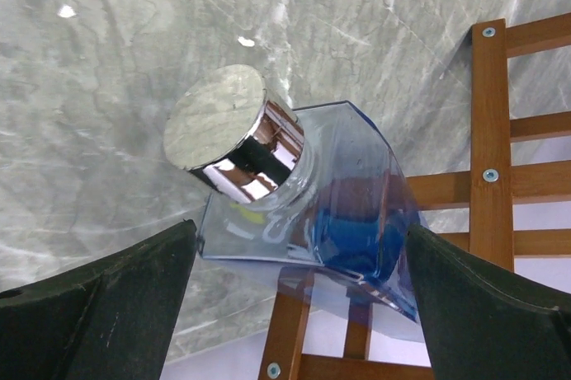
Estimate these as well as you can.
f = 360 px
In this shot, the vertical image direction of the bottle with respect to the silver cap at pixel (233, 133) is down.
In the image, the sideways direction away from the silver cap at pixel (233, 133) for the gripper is right.
